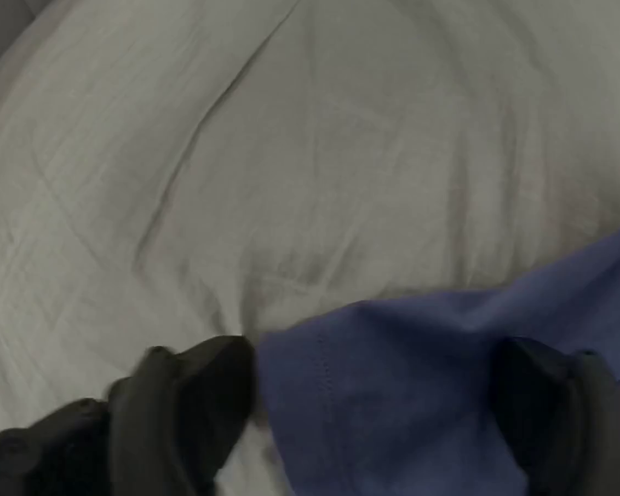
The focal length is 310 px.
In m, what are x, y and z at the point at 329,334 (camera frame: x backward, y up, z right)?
(-0.104, -0.029, 0.006)

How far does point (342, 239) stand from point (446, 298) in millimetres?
42

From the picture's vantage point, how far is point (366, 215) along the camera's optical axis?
0.111m

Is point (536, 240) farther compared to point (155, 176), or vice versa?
point (155, 176)

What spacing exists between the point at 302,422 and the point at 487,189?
0.361 feet

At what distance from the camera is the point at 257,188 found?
0.121 m

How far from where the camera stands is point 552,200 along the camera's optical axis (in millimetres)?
99

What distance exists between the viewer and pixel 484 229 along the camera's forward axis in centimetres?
10.2

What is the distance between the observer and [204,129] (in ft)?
0.441

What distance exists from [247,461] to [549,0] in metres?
0.341

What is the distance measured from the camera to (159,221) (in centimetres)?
12.4

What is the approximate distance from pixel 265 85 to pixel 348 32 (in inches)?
2.25

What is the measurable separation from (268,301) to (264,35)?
144 mm

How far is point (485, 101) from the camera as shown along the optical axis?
11.7cm

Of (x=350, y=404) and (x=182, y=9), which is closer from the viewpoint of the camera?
(x=350, y=404)

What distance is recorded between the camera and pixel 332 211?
0.113m

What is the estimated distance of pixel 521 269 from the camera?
95mm

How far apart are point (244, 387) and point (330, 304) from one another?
4.5cm

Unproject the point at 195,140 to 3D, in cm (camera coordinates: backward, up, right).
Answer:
(-13.3, 4.7, -5.5)

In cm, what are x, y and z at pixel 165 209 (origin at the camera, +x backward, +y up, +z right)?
(-12.5, 1.4, -6.2)

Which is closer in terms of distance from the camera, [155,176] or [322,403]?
[322,403]
